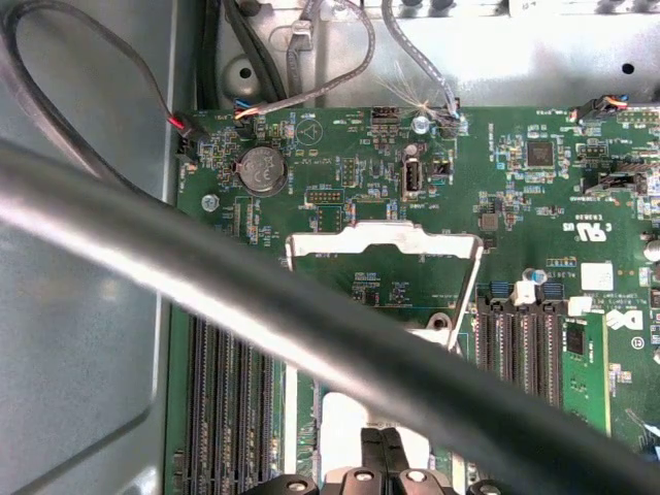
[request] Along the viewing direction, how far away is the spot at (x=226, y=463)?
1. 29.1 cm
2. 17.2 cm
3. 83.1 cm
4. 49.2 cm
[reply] 2
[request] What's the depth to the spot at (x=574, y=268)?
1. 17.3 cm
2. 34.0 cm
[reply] 1
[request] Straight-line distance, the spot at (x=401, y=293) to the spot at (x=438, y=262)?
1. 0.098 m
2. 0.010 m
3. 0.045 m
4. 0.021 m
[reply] 4
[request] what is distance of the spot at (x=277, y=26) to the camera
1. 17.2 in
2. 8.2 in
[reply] 2
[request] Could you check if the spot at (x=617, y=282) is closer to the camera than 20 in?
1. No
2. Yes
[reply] 2
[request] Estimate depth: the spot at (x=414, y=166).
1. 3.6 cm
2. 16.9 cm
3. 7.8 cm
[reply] 2
